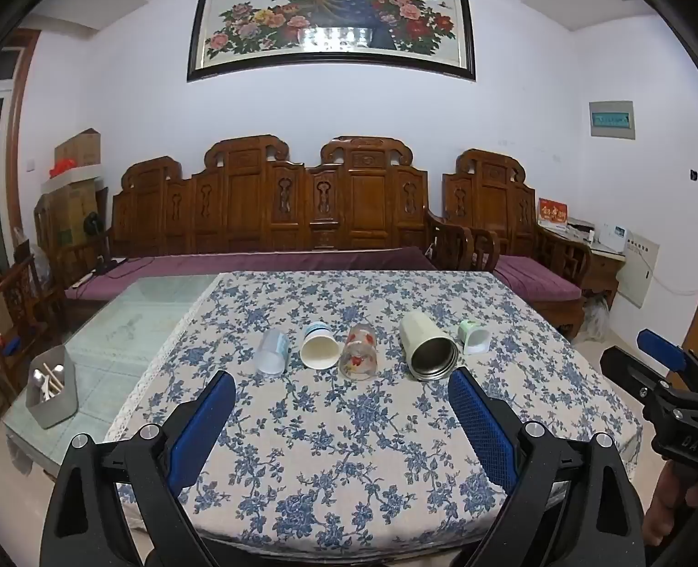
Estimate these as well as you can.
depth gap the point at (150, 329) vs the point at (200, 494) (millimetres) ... 341
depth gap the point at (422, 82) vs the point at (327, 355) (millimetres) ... 850
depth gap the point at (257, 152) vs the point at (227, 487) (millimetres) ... 1180
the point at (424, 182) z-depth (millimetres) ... 1536
